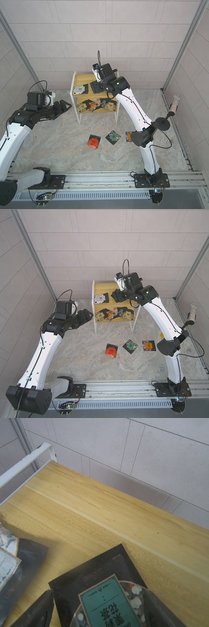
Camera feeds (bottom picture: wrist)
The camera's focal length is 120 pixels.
left/right shift for the teal-labelled tea bag seen at (103, 598): Right 0.4 cm.
